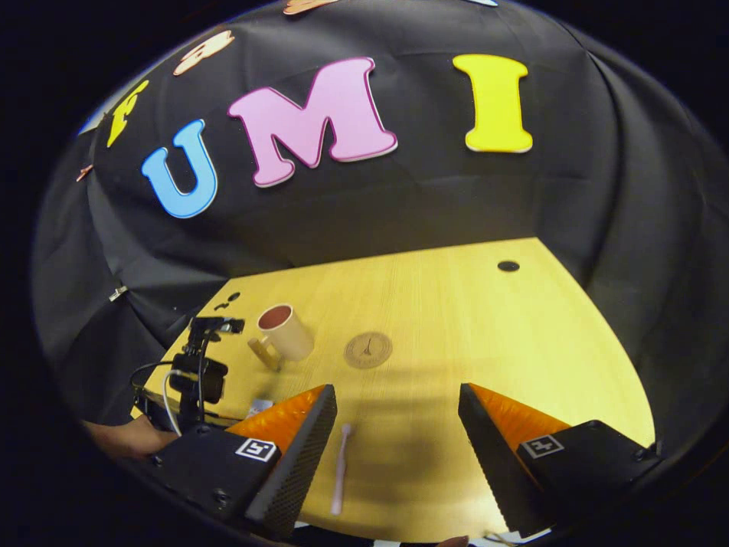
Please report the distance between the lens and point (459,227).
I'd say 59.3 centimetres.

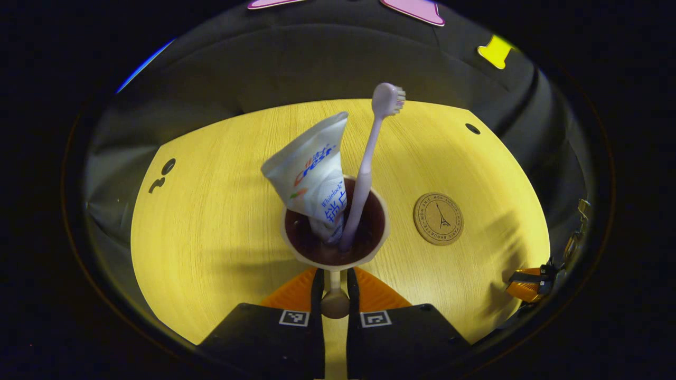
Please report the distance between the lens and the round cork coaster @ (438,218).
I'd say 22.5 centimetres.

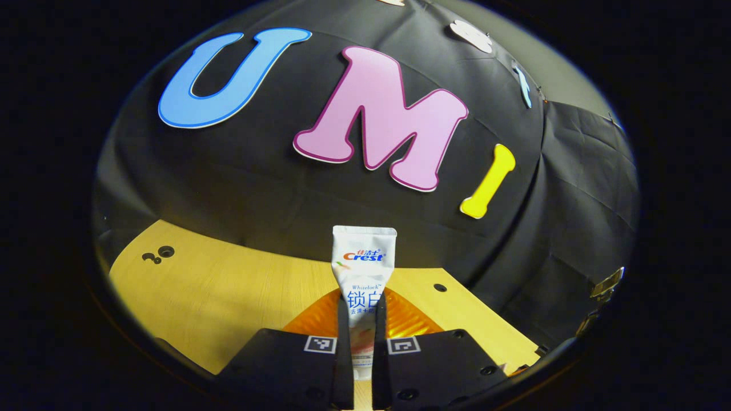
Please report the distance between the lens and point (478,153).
I'd say 42.2 centimetres.

